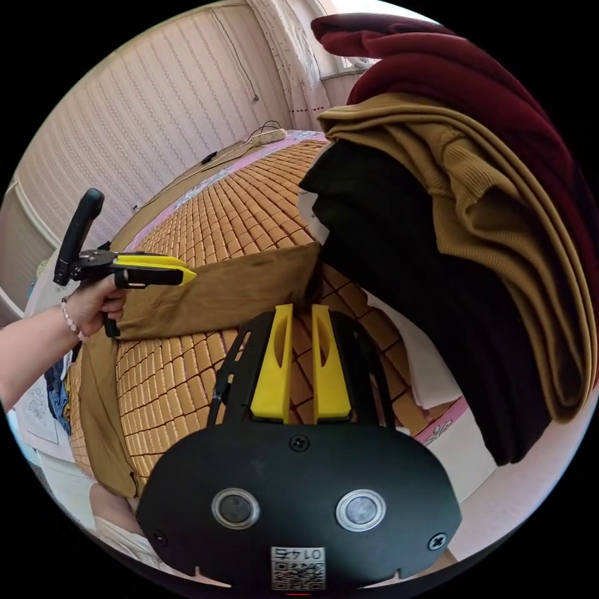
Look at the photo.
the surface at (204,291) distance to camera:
24.9 centimetres
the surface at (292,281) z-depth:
21.5 centimetres
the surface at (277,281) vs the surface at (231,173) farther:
The surface at (231,173)
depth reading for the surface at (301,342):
18.1 centimetres
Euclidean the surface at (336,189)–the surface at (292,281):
13.2 centimetres
